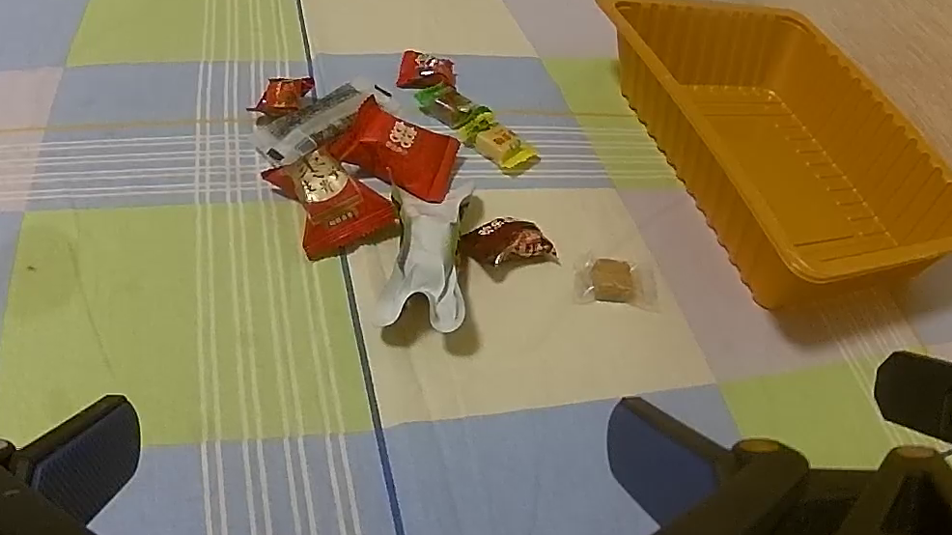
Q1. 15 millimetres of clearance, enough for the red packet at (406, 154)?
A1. No

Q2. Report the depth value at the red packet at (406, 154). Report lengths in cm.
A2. 40.1 centimetres

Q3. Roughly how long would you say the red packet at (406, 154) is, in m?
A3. 0.064 metres

